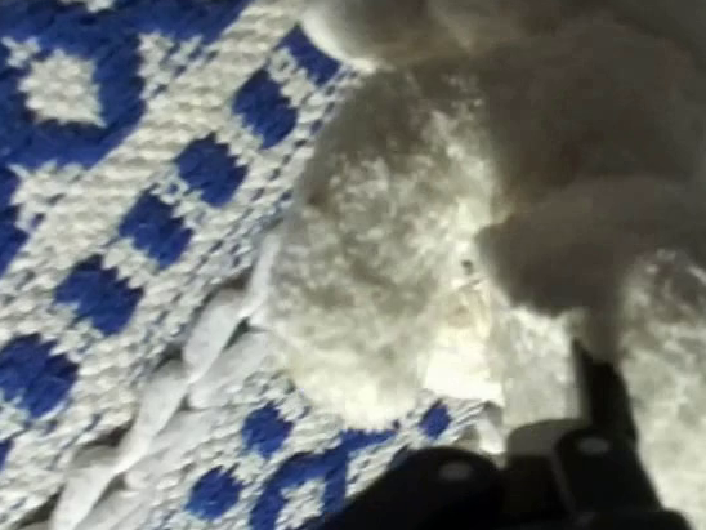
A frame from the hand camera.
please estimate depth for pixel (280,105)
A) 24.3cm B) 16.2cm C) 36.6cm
A)
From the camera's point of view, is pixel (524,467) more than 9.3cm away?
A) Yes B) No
A)
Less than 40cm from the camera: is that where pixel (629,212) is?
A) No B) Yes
B)
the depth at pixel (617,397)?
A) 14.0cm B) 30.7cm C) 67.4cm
A)
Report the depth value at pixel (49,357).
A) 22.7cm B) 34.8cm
A)
